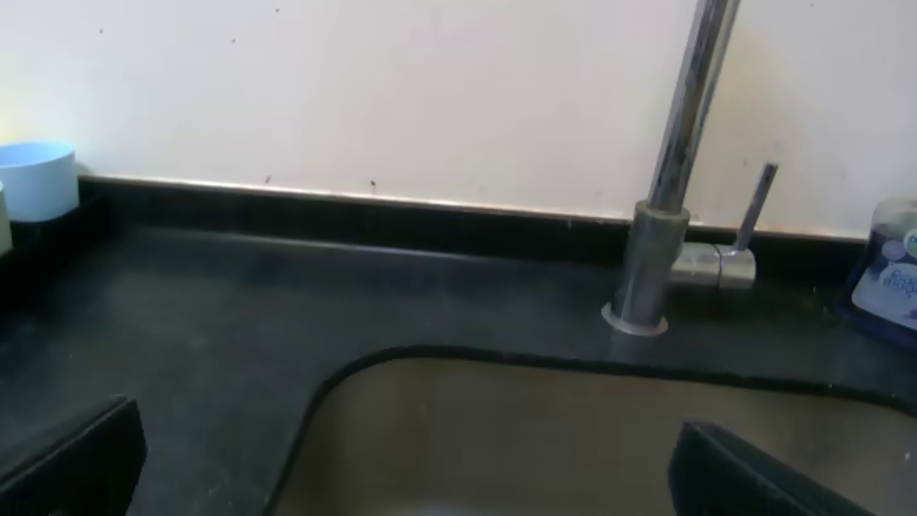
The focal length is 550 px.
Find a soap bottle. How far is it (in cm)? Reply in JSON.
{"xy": [894, 293], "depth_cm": 41.0}
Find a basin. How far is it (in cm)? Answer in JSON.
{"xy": [463, 450], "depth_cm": 33.9}
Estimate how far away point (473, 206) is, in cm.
48.7
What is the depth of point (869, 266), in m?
0.423
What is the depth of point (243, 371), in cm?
34.3
